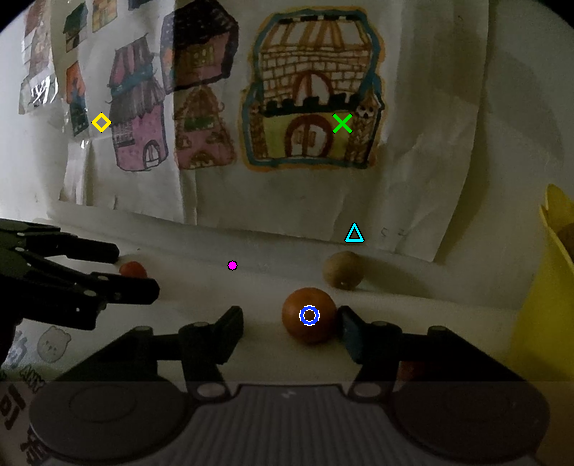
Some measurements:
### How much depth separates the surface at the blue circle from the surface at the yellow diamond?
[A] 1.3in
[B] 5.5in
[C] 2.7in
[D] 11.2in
[A]

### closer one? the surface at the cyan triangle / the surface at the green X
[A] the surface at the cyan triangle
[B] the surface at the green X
[B]

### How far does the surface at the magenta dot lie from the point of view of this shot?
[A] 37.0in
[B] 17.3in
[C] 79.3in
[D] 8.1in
[D]

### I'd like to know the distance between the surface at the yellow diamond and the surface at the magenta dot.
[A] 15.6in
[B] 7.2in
[B]

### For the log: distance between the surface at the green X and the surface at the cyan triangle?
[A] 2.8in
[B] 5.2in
[A]

